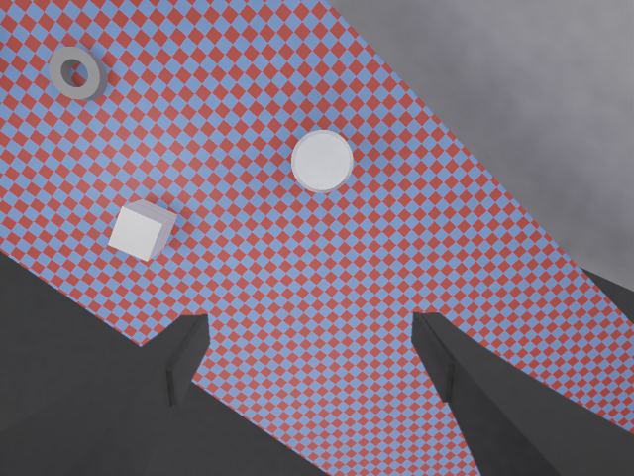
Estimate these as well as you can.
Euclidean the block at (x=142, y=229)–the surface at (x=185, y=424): 61 in
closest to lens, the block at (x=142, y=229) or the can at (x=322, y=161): The can
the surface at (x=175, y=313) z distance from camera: 21 in
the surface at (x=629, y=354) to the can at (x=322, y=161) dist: 25 in
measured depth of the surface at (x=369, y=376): 23 in
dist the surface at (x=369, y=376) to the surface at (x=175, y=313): 13 in
